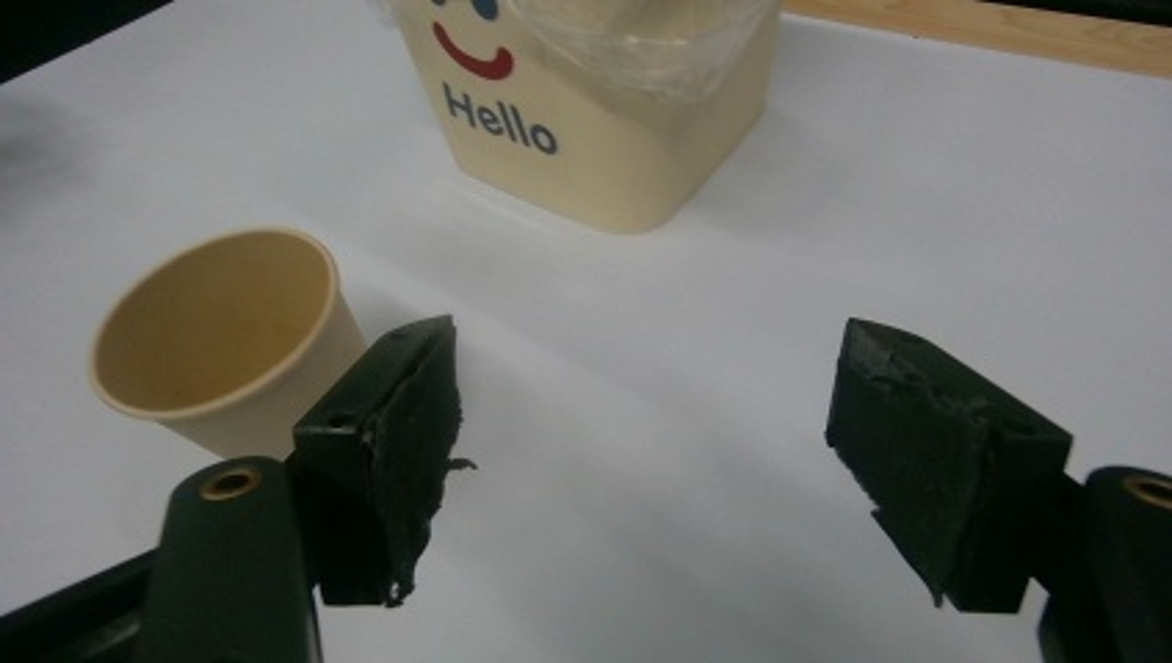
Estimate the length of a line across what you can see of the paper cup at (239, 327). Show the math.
Physical size ≈ 7.1 cm
Opposite edges: (169, 427), (305, 236)
Apparent size = √((305 - 169)² + (427 - 236)²) = 234 px
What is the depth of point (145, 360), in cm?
19.0
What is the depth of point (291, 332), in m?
0.232
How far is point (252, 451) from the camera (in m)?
0.175
